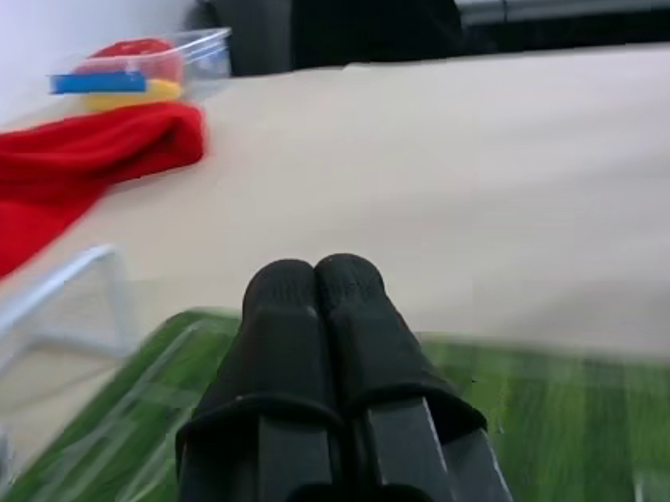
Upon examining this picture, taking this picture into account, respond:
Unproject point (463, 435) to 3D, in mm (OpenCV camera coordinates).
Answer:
(13, 19, 67)

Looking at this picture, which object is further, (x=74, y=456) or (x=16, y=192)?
(x=16, y=192)

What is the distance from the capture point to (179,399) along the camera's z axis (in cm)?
26.2

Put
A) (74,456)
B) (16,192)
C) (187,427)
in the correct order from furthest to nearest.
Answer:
(16,192) > (74,456) > (187,427)

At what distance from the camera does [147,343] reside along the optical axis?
0.989 ft

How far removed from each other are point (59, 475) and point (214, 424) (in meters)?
0.200

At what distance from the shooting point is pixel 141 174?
532mm

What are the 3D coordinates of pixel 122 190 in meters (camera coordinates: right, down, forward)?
(-0.186, -0.053, 0.535)

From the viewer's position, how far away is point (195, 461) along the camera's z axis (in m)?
0.062

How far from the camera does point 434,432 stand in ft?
0.206

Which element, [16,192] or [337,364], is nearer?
[337,364]

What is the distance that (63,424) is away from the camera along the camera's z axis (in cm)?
25.4

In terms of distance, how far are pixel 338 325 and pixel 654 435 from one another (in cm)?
18.7

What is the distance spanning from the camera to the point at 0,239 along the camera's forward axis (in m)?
0.396

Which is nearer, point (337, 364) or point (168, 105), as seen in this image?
point (337, 364)

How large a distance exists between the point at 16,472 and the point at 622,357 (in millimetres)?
241

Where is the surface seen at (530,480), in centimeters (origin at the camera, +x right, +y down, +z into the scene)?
(6.3, 7.4, 20.9)

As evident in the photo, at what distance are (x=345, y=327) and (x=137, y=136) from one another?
1.538 feet

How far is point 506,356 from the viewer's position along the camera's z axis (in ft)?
0.874

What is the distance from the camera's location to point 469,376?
25.6 cm

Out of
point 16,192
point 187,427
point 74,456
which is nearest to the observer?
point 187,427

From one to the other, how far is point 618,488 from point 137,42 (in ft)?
2.455

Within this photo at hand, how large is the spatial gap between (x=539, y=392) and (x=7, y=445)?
212 millimetres
